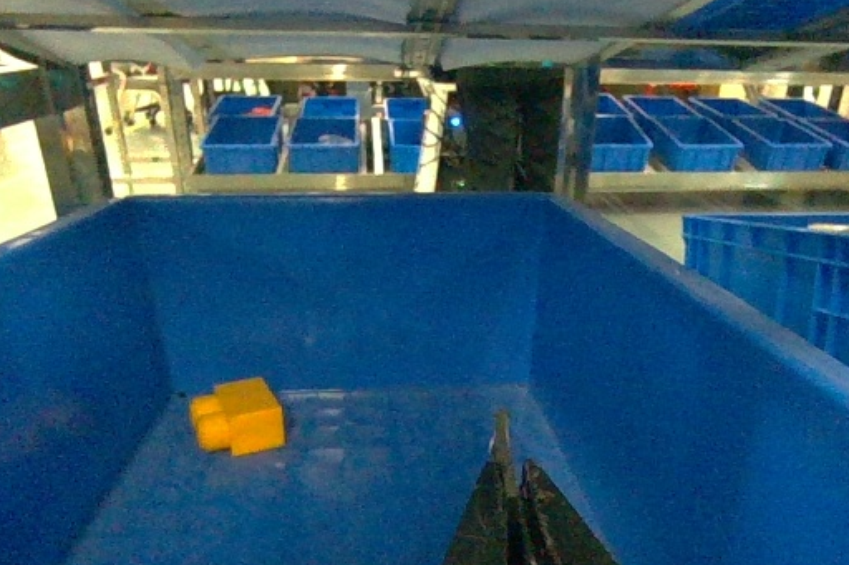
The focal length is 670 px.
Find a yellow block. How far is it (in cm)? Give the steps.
Pixel: (239, 420)
Edges: (196, 429), (281, 408)
Size in the image = sqrt((281 - 196)^2 + (429 - 408)^2) = 88 px
Actual size ≈ 6.3 cm
Distance from the camera = focal length * actual size / size in the image = 670 * 6.3 / 88 = 48.0 cm
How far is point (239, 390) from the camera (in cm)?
51.6
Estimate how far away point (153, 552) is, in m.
0.393
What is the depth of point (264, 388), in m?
0.520
